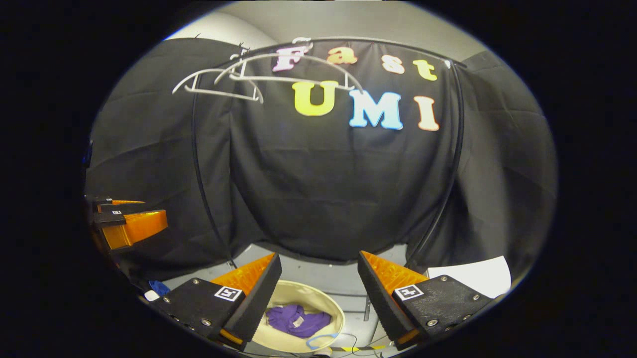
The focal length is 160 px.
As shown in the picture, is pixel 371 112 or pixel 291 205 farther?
pixel 291 205

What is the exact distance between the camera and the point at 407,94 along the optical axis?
0.81m

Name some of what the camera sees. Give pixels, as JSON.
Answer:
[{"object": "laundry hamper", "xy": [334, 309]}, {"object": "purple sweater", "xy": [297, 319]}]

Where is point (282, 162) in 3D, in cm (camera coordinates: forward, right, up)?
(104.8, -24.5, 15.5)

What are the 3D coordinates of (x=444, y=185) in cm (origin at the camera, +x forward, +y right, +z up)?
(86.9, 87.9, -2.5)

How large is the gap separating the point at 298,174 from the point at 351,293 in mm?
1066

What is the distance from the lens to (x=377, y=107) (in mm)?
876

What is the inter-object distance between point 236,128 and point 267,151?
32.4 centimetres

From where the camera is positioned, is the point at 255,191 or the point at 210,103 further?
the point at 255,191

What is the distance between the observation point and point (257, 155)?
3.469 ft

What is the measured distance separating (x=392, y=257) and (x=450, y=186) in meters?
1.12

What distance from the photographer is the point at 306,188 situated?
1.08 metres

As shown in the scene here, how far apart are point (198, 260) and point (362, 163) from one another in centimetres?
146.6

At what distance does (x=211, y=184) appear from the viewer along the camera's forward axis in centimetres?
93.5

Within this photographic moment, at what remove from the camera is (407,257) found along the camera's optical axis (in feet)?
3.55

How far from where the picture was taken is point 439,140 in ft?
2.79

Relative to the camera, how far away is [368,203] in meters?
1.06
